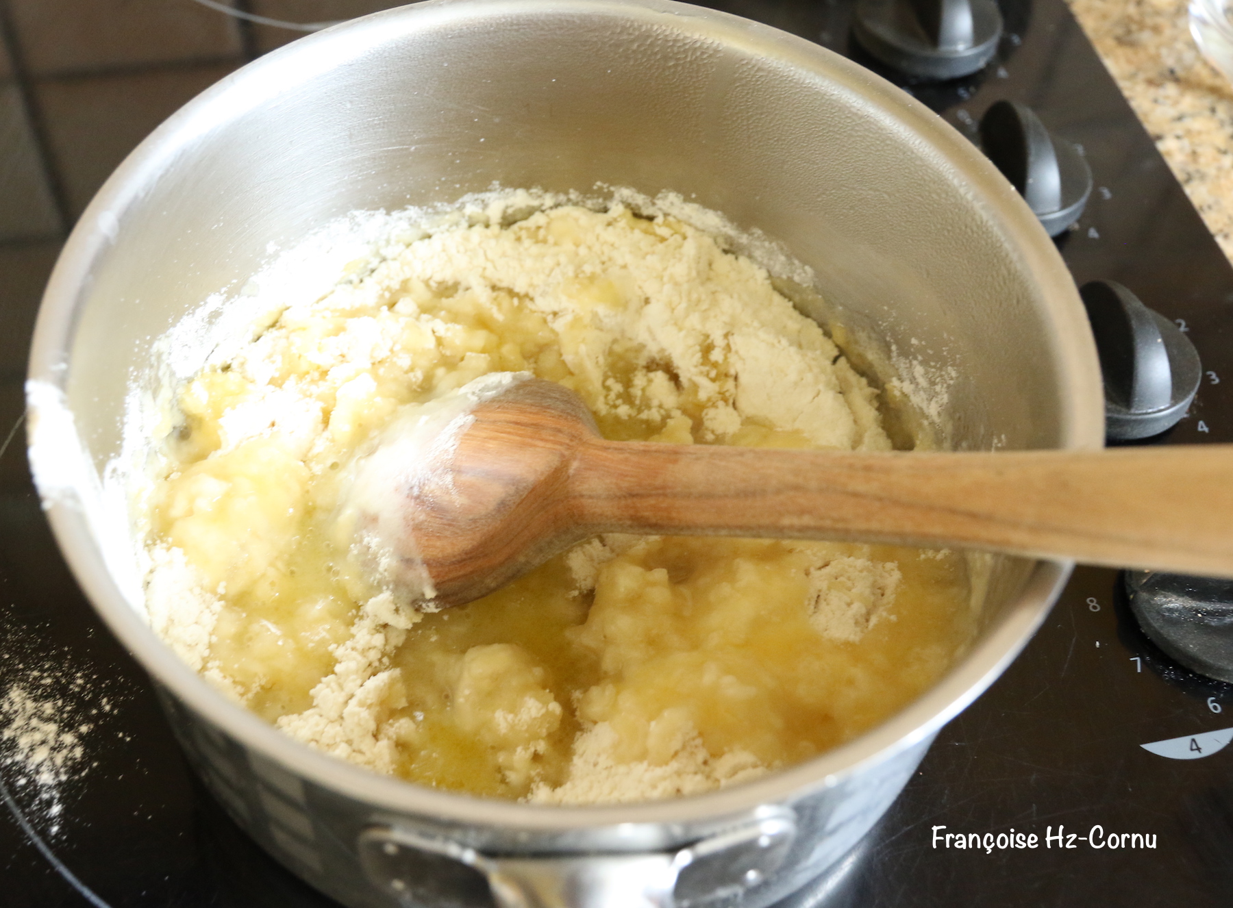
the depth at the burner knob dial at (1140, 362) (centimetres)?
33.1 cm
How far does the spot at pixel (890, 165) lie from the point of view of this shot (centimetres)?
32.3 cm
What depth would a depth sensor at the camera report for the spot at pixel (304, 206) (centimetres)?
35.5 cm
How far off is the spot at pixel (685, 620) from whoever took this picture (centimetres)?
32.3 cm
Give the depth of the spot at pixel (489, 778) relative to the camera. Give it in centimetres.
30.9 cm
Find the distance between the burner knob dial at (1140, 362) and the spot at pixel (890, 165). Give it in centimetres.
7.2 cm
